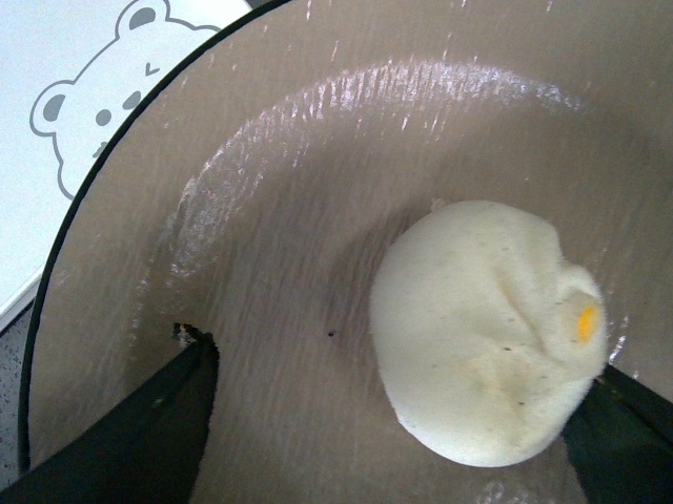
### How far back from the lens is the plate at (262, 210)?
The depth of the plate at (262, 210) is 14.8 centimeters.

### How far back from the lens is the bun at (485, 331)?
The depth of the bun at (485, 331) is 7.7 centimeters.

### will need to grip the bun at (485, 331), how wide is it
To fit around the bun at (485, 331), the fingers should spread 4.8 centimeters.

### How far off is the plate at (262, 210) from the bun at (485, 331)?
Measured in 3D, the distance from the bun at (485, 331) to the plate at (262, 210) is 9.4 centimeters.

